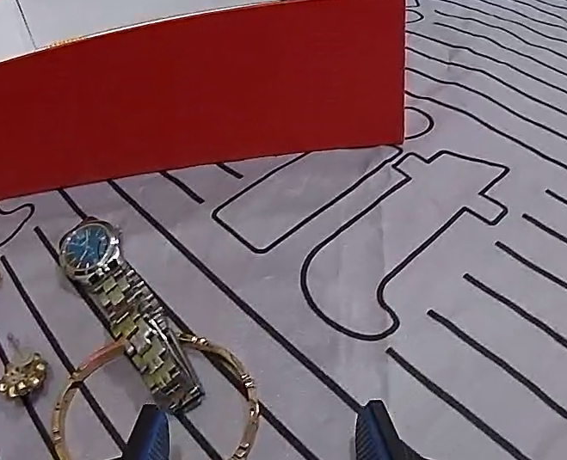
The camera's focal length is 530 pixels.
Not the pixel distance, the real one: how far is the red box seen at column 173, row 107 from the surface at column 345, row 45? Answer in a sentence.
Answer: From the red box seen at column 173, row 107 to the surface at column 345, row 45 it is 67 millimeters.
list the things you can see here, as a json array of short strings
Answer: ["red box", "wristwatch", "gold bangle", "small gold ornament", "grey cloth with black lines", "gripper tips"]
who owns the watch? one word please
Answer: unknown
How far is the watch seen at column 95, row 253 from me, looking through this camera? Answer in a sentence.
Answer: The range from the camera to the watch seen at column 95, row 253 is 182 millimeters.
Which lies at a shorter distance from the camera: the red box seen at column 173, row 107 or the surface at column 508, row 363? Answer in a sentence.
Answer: From the camera's viewpoint, the closer of the red box seen at column 173, row 107 and the surface at column 508, row 363 is the surface at column 508, row 363.
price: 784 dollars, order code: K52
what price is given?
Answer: the price given is 784 dollars.
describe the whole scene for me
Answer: a few pieces of jewellery, including a blue-faced watch and a gold bangle, lie on a pale grey cloth printed with black lines and outlined shapes. a red box sits behind them, and two dark gripper tips poke in at the bottom edge.
